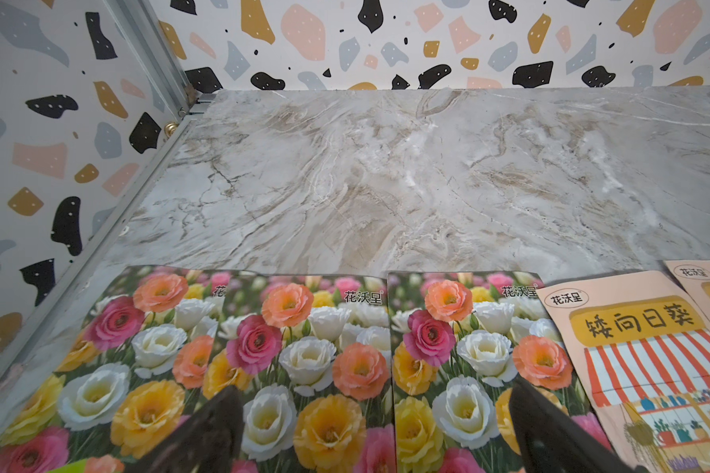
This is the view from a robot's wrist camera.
nearest fingertip candidate the glossy flower packet at (184,332) vs the flower seed packet at (475,336): The flower seed packet.
